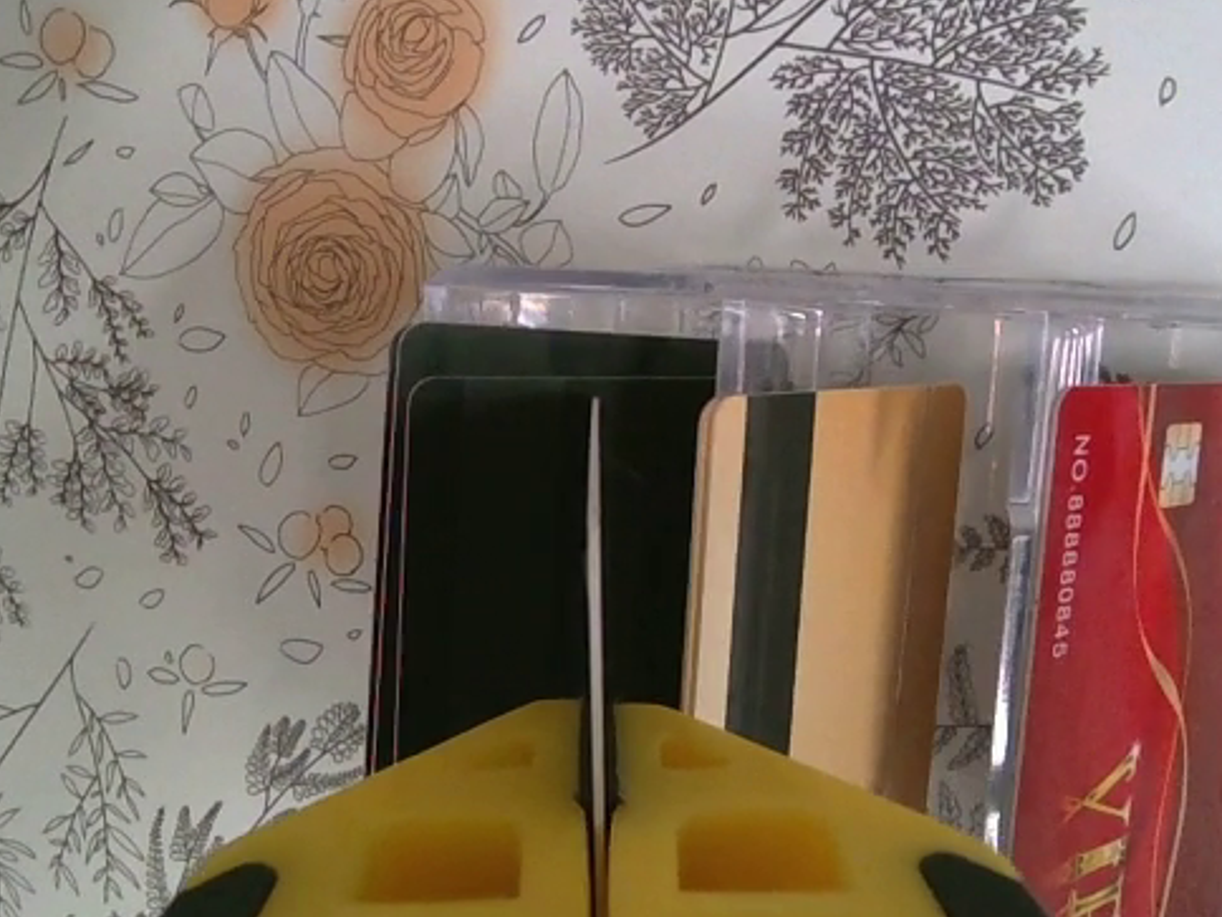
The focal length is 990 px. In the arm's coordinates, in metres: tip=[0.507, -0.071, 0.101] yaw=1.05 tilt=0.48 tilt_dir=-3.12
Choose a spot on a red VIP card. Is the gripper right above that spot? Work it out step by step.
Red VIP card: pixel (1180, 478)
Going straight down, the gripper lands at: (639, 687)
Gap right in the picture ≈ 0.064 m
Gap up in the picture ≈ 0.021 m
Picture right, in the arm's axes = (cos(yaw), sin(yaw)) = (cos(1.05), sin(1.05)) = (0.498, 0.867)
Picture up, in the arm's axes = (-sin(yaw), cos(yaw)) = (-0.867, 0.498)
Move = gap right × picture right + gap up × picture up = 0.064 × (0.498, 0.867) + 0.021 × (-0.867, 0.498) = (0.014, 0.066) m
Target = tip + move = (0.507, -0.071) + (0.014, 0.066) = (0.521, -0.005) m
Distance to move = √(0.014² + 0.066²) = 0.067 m
Lined up (within 0.02 m)? 0.067 ≥ 0.02, so no
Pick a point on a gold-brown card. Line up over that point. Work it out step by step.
Gold-brown card: pixel (826, 491)
Going straight down, the gripper lands at: (639, 687)
Gap right in the picture ≈ 0.020 m
Gap up in the picture ≈ 0.021 m
Picture right, in the arm's axes = (cos(yaw), sin(yaw)) = (cos(1.05), sin(1.05)) = (0.498, 0.867)
Picture up, in the arm's axes = (-sin(yaw), cos(yaw)) = (-0.867, 0.498)
Move = gap right × picture right + gap up × picture up = 0.020 × (0.498, 0.867) + 0.021 × (-0.867, 0.498) = (-0.008, 0.028) m
Target = tip + move = (0.507, -0.071) + (-0.008, 0.028) = (0.499, -0.043) m
Distance to move = √((-0.008)² + 0.028²) = 0.029 m
Lined up already (within 0.02 m)? 0.029 ≥ 0.02, so no
